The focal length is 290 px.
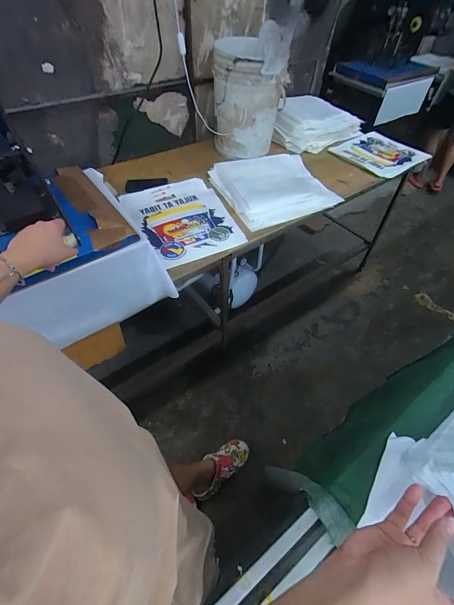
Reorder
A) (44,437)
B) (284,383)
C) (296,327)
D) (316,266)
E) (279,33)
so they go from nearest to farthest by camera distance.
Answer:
(44,437) → (279,33) → (284,383) → (296,327) → (316,266)

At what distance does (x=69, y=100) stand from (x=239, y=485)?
1.568 metres

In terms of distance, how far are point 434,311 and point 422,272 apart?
36.1 centimetres

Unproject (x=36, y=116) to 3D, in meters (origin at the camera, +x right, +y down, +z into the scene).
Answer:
(-0.671, -0.653, 1.016)

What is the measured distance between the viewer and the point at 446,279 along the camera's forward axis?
6.048 ft

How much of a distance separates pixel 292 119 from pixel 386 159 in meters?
0.491

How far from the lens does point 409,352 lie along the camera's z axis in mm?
1531

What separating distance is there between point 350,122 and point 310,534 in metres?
1.754

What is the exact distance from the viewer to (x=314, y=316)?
5.653 ft

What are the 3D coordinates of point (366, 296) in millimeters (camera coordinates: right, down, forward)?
(890, -38, 1841)

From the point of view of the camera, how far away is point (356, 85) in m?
1.917

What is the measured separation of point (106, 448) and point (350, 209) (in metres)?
2.628

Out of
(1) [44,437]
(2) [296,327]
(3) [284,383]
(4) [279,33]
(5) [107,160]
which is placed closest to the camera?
(1) [44,437]

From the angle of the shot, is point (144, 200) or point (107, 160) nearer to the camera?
point (144, 200)

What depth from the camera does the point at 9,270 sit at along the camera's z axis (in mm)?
445

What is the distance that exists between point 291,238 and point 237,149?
94.9cm

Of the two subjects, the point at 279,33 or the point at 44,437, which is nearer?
the point at 44,437

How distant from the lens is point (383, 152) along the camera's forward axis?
1.430 meters

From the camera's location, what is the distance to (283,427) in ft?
4.309

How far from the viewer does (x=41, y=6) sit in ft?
2.771

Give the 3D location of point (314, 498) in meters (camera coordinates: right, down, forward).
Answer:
(0.128, 0.287, 0.423)

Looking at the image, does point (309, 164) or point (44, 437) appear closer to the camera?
point (44, 437)

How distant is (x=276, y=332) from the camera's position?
162.1 centimetres
